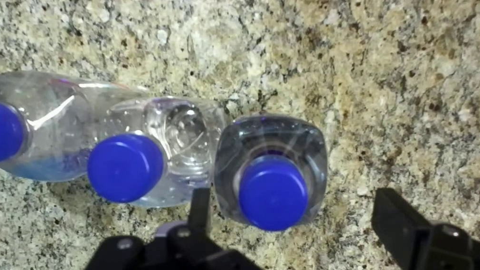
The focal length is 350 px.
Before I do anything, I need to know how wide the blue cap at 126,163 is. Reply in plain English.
A gripper closing on the blue cap at 126,163 needs an opening of about 3.2 cm.
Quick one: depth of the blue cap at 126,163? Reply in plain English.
In this image, the depth of the blue cap at 126,163 is roughly 14.8 cm.
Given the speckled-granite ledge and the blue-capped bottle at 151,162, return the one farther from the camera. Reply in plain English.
Between the speckled-granite ledge and the blue-capped bottle at 151,162, the one lying at greater depth is the speckled-granite ledge.
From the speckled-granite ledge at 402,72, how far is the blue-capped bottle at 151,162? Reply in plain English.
The 3D distance between the speckled-granite ledge at 402,72 and the blue-capped bottle at 151,162 comes to 24.8 cm.
